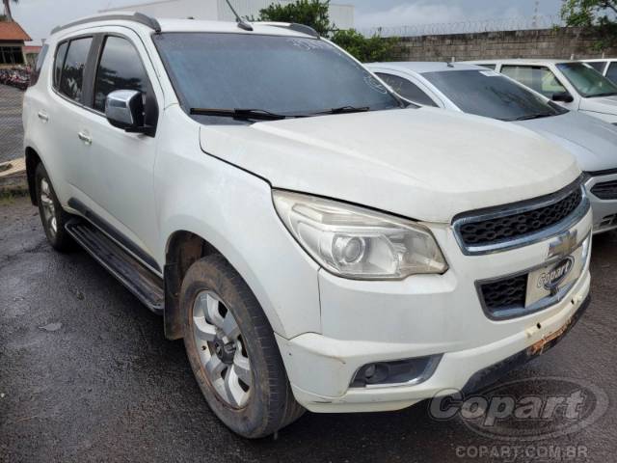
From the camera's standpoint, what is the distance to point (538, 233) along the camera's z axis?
2.07 meters

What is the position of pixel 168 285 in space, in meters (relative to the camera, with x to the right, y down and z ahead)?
(-0.72, 0.28, 2.70)

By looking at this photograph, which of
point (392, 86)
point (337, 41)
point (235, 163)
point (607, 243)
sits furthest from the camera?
point (337, 41)

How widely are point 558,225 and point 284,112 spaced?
4.76 feet

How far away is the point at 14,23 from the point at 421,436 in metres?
67.2

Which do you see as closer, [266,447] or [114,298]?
[266,447]

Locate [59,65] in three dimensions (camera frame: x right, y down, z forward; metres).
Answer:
(-2.02, -1.35, 4.27)

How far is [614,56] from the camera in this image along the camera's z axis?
1305 centimetres

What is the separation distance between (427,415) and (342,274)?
46.2 inches

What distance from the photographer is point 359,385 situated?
6.22 ft

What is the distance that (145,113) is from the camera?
2768mm

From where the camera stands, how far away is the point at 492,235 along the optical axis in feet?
6.36

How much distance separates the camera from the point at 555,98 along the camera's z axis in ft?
22.5

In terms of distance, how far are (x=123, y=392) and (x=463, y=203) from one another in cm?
205

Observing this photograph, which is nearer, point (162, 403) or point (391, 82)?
point (162, 403)

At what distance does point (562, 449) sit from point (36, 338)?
3.09m

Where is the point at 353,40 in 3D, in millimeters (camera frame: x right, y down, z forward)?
(1690, -7215, 19875)

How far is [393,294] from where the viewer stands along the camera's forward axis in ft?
5.92

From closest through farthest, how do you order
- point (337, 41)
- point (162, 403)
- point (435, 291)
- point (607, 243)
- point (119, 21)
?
point (435, 291), point (162, 403), point (119, 21), point (607, 243), point (337, 41)

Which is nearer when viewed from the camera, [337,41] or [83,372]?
[83,372]

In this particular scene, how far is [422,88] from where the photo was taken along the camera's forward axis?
564 cm

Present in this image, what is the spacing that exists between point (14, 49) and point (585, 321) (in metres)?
63.8

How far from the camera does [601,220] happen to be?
4.36 metres
